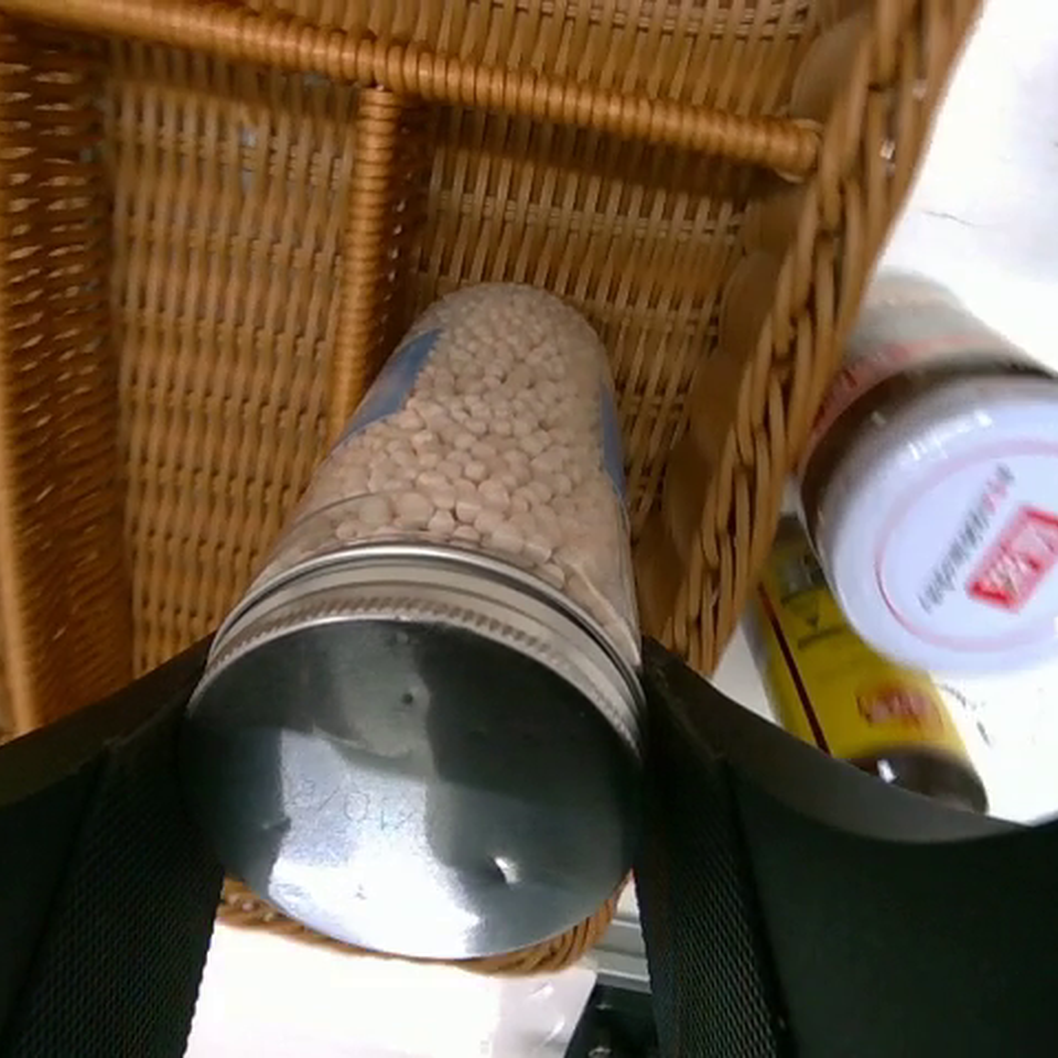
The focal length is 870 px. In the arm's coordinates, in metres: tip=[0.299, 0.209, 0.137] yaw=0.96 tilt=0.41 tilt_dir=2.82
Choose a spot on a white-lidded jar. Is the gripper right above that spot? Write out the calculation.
White-lidded jar: at (988, 512)
Where the gripper would land: (435, 637)
Gap right in the picture: about 0.100 m
Gap up in the picture: about 0.015 m
Picture right, in the arm's axes = (cos(yaw), sin(yaw)) = (cos(0.96), sin(0.96)) = (0.574, 0.819)
Picture up, in the arm's axes = (-sin(yaw), cos(yaw)) = (-0.819, 0.574)
Move = gap right * picture right + gap up * picture up = 0.100 * (0.574, 0.819) + 0.015 * (-0.819, 0.574) = (0.045, 0.091) m
Target = tip + move = (0.299, 0.209) + (0.045, 0.091) = (0.344, 0.300) m
Length of the move = sqrt(0.045^2 + 0.091^2) = 0.102 m
Lined up (within 0.02 m)? 0.102 >= 0.02, so no
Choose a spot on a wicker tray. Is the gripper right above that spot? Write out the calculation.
Wicker tray: at (102, 252)
Where the gripper would land: (435, 637)
Gap right in the picture: about -0.110 m
Gap up in the picture: about 0.042 m
Picture right, in the arm's axes = (cos(yaw), sin(yaw)) = (cos(0.96), sin(0.96)) = (0.574, 0.819)
Picture up, in the arm's axes = (-sin(yaw), cos(yaw)) = (-0.819, 0.574)
Move = gap right * picture right + gap up * picture up = -0.110 * (0.574, 0.819) + 0.042 * (-0.819, 0.574) = (-0.098, -0.066) m
Target = tip + move = (0.299, 0.209) + (-0.098, -0.066) = (0.201, 0.143) m
Length of the move = sqrt((-0.098)^2 + (-0.066)^2) = 0.118 m
Lined up (within 0.02 m)? 0.118 >= 0.02, so no
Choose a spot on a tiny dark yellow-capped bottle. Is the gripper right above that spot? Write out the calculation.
Tiny dark yellow-capped bottle: at (876, 715)
Where the gripper would land: (435, 637)
Gap right in the picture: about 0.094 m
Gap up in the picture: about -0.039 m
Picture right, in the arm's axes = (cos(yaw), sin(yaw)) = (cos(0.96), sin(0.96)) = (0.574, 0.819)
Picture up, in the arm's axes = (-sin(yaw), cos(yaw)) = (-0.819, 0.574)
Move = gap right * picture right + gap up * picture up = 0.094 * (0.574, 0.819) + (-0.039) * (-0.819, 0.574) = (0.086, 0.055) m
Target = tip + move = (0.299, 0.209) + (0.086, 0.055) = (0.385, 0.264) m
Length of the move = sqrt(0.086^2 + 0.055^2) = 0.102 m
Lined up (within 0.02 m)? 0.102 >= 0.02, so no
